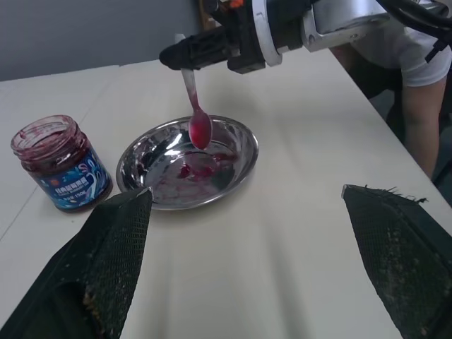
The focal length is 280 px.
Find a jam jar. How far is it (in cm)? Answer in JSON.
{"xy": [55, 152], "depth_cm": 22.2}
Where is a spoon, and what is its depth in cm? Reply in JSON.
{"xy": [200, 125], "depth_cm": 27.4}
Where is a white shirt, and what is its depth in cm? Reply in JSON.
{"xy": [404, 46], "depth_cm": 69.6}
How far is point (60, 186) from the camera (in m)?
0.236
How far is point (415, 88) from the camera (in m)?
0.773
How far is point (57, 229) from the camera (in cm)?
25.8
